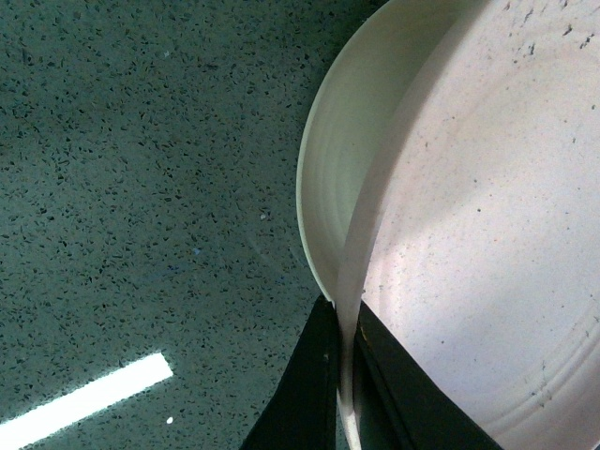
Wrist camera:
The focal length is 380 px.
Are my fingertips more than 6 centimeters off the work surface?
Yep
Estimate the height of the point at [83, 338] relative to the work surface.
About 0.0 centimeters
